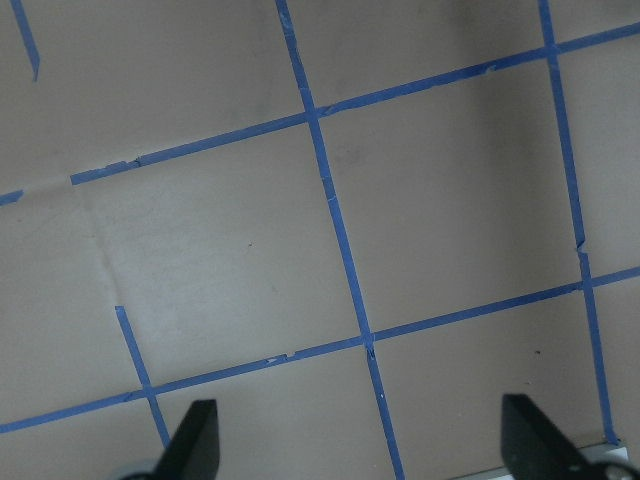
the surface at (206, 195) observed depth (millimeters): 472
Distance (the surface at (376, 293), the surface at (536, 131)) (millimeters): 228
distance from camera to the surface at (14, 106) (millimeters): 454
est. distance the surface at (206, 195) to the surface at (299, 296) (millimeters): 142
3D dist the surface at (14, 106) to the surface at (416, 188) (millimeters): 406
